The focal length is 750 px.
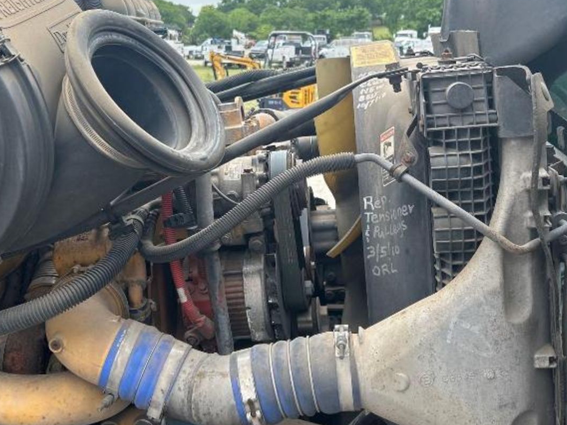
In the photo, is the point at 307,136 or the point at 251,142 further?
the point at 307,136

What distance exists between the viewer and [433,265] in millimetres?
2009

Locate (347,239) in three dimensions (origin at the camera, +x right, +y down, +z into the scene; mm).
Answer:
(197, 81, 2354)

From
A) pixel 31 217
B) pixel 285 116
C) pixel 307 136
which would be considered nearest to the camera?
pixel 31 217

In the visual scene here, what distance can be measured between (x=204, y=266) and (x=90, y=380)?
0.51 m

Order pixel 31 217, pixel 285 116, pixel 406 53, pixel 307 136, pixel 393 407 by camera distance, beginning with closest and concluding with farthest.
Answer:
1. pixel 31 217
2. pixel 393 407
3. pixel 285 116
4. pixel 307 136
5. pixel 406 53

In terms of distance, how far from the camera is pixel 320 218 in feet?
8.48

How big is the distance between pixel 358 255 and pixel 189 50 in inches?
1779

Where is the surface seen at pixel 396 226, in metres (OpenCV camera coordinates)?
(0.30, 0.04, 2.05)

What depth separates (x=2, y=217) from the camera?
1.50 meters

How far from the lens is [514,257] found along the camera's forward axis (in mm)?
1800

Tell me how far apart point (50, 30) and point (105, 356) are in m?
0.81

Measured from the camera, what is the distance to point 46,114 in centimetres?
150

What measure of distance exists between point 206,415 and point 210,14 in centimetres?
7447

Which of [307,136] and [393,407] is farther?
[307,136]

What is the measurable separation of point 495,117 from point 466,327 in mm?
505

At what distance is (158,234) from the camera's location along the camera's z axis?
2.23 meters

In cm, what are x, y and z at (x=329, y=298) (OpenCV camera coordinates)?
(17, 32, 288)

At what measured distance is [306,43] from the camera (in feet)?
94.6

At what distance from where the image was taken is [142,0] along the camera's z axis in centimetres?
292

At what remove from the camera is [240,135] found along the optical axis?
2.51 meters

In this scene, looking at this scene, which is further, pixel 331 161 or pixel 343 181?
pixel 343 181

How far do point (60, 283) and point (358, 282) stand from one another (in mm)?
1013
